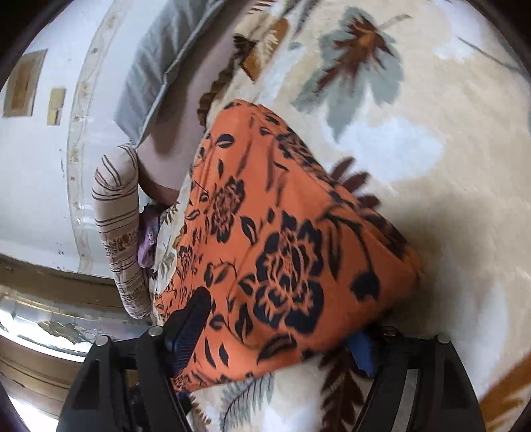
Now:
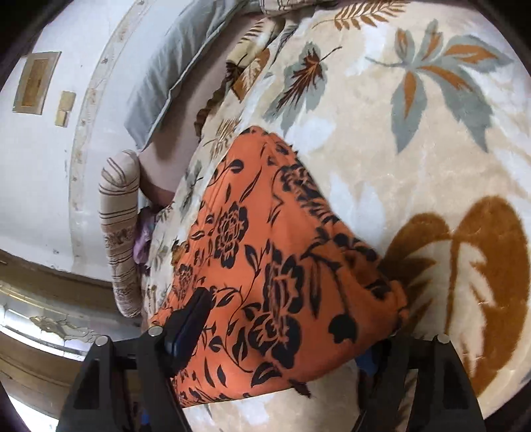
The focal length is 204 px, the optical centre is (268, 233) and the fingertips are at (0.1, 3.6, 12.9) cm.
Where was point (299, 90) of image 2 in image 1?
[352, 68]
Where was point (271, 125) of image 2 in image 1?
[310, 116]
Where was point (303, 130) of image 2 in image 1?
[379, 136]
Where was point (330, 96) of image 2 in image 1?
[418, 85]
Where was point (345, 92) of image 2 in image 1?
[447, 83]
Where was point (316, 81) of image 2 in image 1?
[379, 56]
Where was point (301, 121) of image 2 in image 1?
[371, 118]
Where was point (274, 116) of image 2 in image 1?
[313, 103]
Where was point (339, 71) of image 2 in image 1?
[422, 49]
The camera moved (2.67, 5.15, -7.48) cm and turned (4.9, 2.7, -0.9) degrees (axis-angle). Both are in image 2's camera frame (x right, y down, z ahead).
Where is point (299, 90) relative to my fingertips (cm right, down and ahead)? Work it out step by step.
In image 1: (352, 68)
Lens distortion: too large to triangulate
Depth ≈ 20.0 cm
Right of the camera ≈ 3.7 cm
Down from the camera ≈ -17.3 cm
From the fingertips = (right, down, depth) − fingertips = (3.7, -17.3, 20.0) − (0.1, 3.6, 12.9) = (3.6, -20.9, 7.1) cm
Between the fingers? no
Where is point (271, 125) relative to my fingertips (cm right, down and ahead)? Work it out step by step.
In image 1: (310, 116)
Lens distortion: too large to triangulate
Depth ≈ 23.0 cm
Right of the camera ≈ 0.4 cm
Down from the camera ≈ -13.6 cm
From the fingertips = (right, down, depth) − fingertips = (0.4, -13.6, 23.0) − (0.1, 3.6, 12.9) = (0.3, -17.2, 10.1) cm
Between the fingers? no
